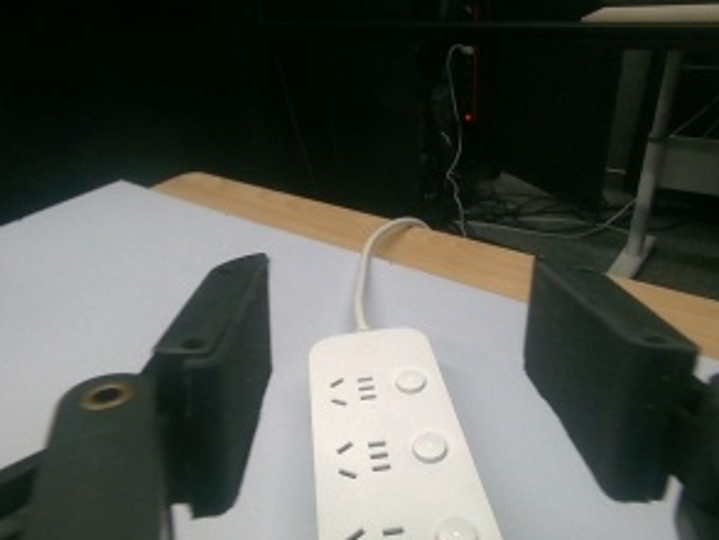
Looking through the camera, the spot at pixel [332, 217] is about 56.4 cm away.
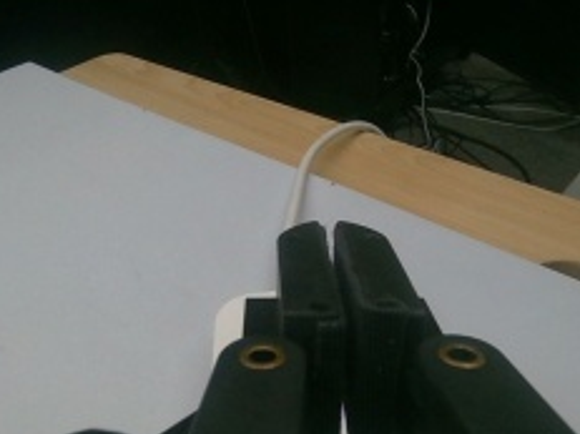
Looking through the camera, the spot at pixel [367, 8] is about 152.6 cm away.
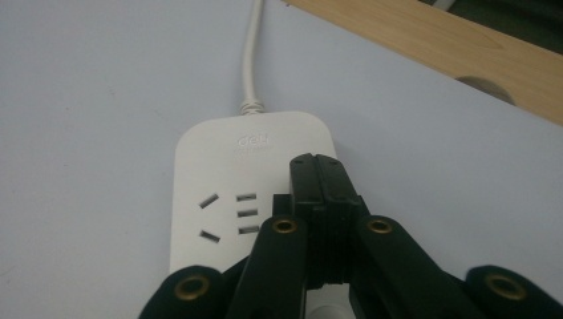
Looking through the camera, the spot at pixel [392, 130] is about 16.6 cm away.
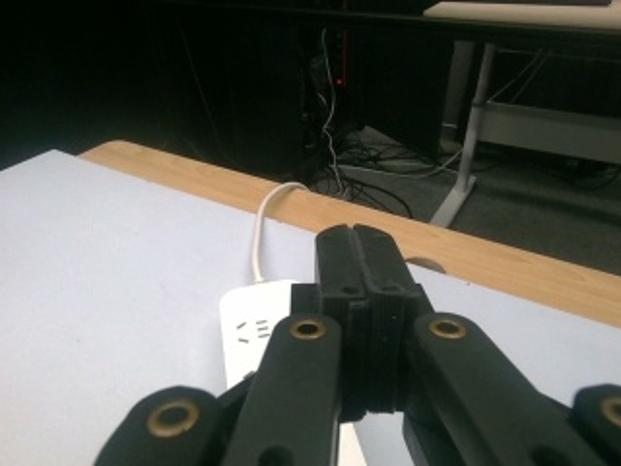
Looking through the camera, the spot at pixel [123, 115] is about 146.3 cm away.
